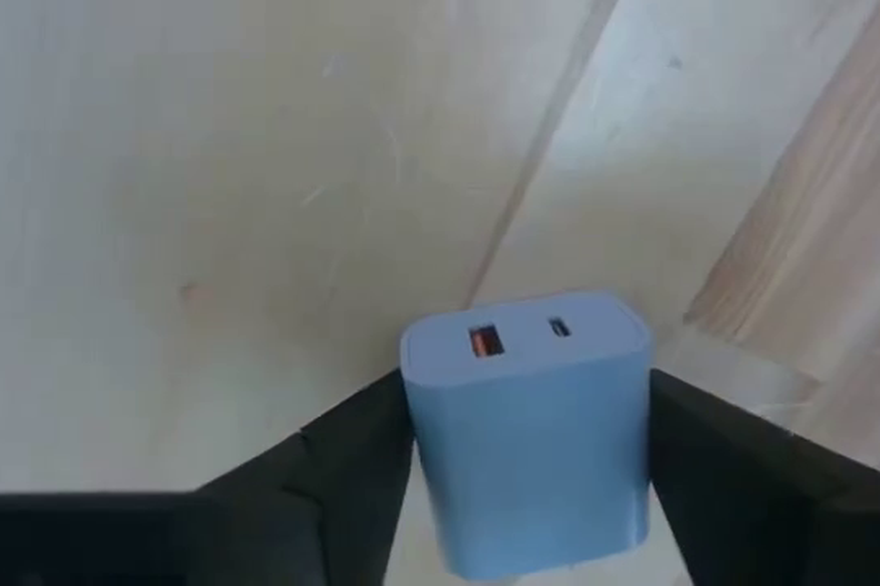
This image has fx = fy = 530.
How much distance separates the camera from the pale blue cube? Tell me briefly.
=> That's 7.8 cm.
